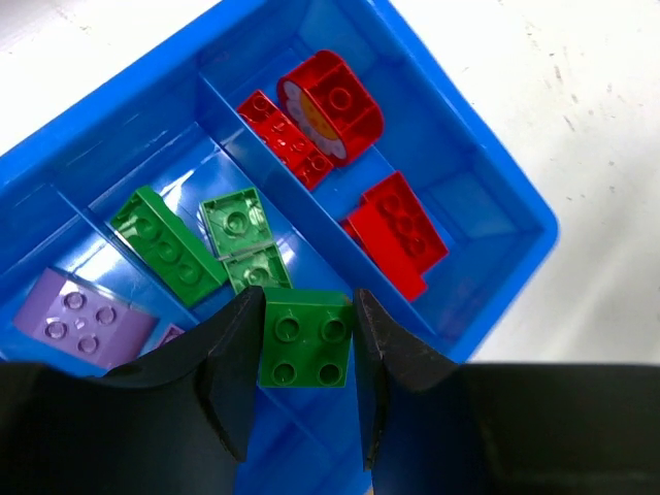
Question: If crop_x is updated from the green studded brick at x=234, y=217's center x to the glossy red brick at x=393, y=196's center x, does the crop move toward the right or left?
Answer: right

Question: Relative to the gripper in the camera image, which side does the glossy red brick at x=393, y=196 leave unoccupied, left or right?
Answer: left

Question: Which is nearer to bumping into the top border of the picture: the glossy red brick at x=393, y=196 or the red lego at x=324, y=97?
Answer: the red lego

